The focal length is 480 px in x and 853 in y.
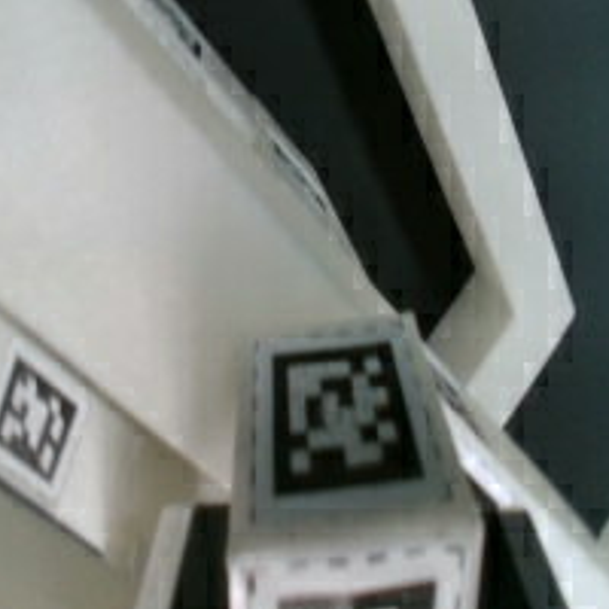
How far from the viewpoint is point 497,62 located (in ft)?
0.63

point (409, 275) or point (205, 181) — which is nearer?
point (205, 181)

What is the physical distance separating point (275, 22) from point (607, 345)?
0.593ft

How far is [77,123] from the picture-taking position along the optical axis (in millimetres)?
91

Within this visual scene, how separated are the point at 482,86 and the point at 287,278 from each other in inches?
3.60

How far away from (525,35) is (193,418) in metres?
0.16

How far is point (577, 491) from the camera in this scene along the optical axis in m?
0.25

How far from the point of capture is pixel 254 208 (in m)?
0.10

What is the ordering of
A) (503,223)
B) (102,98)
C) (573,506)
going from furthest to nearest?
(573,506) > (503,223) > (102,98)

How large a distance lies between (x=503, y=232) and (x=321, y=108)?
71mm

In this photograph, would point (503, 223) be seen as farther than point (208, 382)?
Yes

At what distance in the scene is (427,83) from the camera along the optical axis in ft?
0.51

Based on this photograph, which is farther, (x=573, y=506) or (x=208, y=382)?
(x=573, y=506)

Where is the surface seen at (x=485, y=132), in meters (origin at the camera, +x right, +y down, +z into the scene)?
(0.062, -0.033, 0.163)

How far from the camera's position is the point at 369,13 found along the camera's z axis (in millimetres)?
177

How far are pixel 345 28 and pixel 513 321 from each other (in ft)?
0.29

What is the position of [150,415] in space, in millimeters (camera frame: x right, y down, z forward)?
(-34, 14, 106)

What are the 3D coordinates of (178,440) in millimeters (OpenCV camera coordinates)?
(-28, 17, 108)

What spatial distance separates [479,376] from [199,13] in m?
0.13

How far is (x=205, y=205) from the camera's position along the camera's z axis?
0.324ft

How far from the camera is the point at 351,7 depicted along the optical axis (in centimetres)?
17.6

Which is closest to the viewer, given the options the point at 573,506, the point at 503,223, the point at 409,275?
the point at 503,223

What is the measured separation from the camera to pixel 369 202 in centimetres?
19.2
